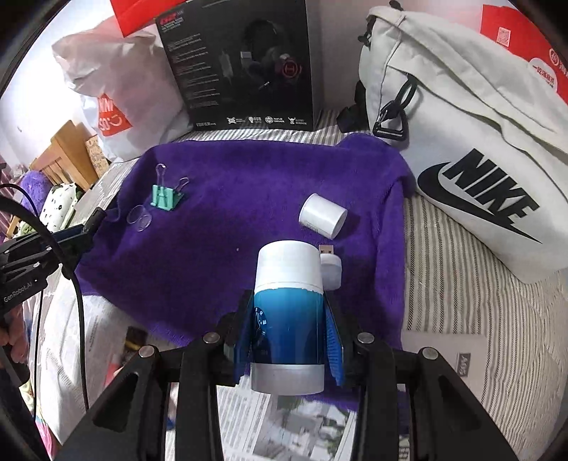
How far back from the lens is the white cylinder at (322, 214) (centimeters)? Digits only. 17.0
how far the grey Nike bag at (461, 159) from the point at (250, 155)
Answer in centimeters. Digits only. 21.4
Determine whether the grey Nike bag at (461, 159) is located at a distance greater than 30 centimeters from the camera. Return a boolean. False
Identify whichever of the white cap at (289, 264) and the point at (351, 115) lies farther from the camera. point at (351, 115)
Let me know the depth of the small white USB plug at (331, 267). Answer in centimeters. Digits only. 15.1
Give the depth of the point at (250, 115) relative to the camera. Answer in centimeters. Digits only. 28.2
Depth-wise, how much farther is the point at (250, 155) than the point at (221, 402) (centimeters)? Digits only. 10.1
